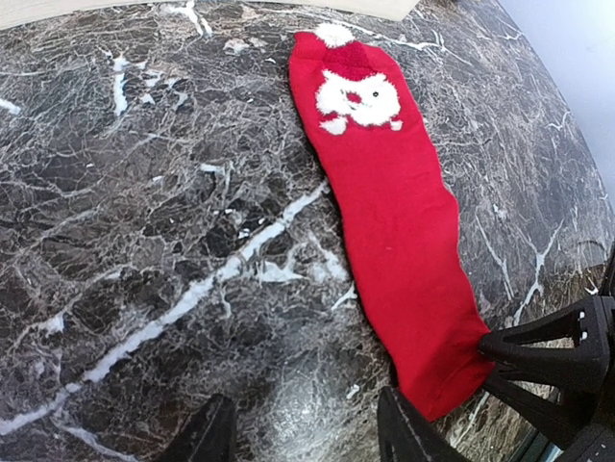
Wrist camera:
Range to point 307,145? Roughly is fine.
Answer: 7 inches
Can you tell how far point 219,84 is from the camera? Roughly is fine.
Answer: 6 inches
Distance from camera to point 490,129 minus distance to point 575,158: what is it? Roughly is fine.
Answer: -4 inches
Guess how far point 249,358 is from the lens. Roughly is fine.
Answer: 5 inches
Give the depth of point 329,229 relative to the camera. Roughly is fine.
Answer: 6 inches
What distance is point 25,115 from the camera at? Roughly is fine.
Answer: 4 inches
